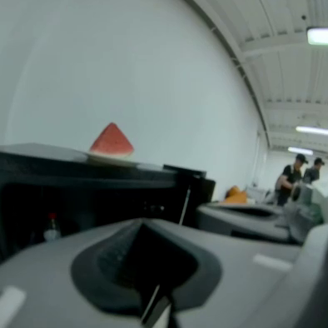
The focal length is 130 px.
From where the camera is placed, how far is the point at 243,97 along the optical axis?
1803 millimetres

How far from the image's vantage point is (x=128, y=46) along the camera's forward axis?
496 millimetres

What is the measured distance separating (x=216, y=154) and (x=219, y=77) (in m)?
0.856

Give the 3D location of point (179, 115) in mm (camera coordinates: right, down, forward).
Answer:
(112, -333, 835)

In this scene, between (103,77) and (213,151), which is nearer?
(103,77)

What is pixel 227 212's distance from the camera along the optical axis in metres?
0.128

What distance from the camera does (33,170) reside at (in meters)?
0.091

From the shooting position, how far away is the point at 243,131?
1.918m

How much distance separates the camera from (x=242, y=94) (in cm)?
176.7

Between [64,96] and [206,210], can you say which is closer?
[206,210]

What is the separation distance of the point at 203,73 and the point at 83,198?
1.296m

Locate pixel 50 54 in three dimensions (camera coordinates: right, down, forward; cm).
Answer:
(-43.0, -44.5, 26.9)

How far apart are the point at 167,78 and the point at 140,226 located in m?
0.859

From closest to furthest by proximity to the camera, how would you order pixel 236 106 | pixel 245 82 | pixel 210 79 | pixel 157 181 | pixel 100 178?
pixel 100 178 < pixel 157 181 < pixel 210 79 < pixel 236 106 < pixel 245 82

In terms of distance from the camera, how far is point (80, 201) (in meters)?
0.394

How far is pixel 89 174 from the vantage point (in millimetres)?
140

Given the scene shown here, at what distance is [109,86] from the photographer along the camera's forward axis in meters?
0.484

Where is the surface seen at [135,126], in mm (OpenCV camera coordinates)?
(-146, -193, 621)

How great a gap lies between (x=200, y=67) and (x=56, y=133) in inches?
46.98

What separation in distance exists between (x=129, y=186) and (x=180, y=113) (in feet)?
2.574

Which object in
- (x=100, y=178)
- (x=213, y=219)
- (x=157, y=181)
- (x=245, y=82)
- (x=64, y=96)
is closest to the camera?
(x=213, y=219)

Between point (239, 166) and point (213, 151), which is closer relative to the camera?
point (213, 151)

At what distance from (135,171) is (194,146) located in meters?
0.882
